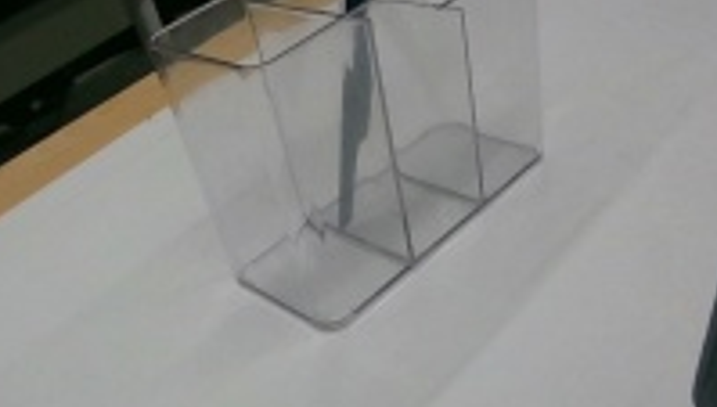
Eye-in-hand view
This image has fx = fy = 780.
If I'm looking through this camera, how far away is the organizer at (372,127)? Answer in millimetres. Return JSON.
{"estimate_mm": 254}
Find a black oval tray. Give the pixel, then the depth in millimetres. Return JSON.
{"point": null, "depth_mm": null}
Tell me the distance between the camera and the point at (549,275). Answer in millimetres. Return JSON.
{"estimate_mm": 276}
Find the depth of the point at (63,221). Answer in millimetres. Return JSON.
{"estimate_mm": 373}
